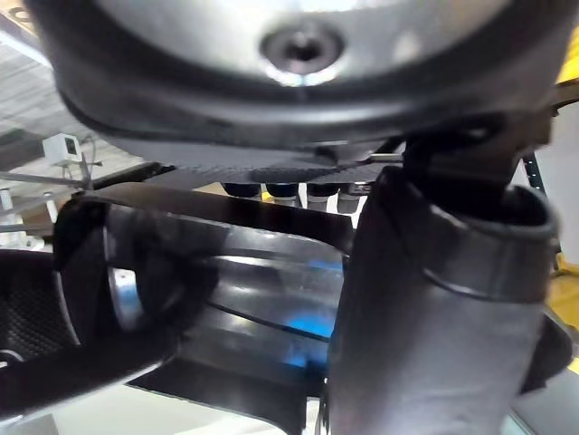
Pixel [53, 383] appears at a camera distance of 8.3 centimetres.
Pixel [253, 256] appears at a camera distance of 13.7 centimetres.
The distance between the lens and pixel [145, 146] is 6.4 centimetres.
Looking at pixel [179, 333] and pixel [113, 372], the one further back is pixel [179, 333].
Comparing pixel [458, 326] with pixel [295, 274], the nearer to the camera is pixel [458, 326].
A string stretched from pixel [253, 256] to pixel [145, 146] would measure 8.2 centimetres.
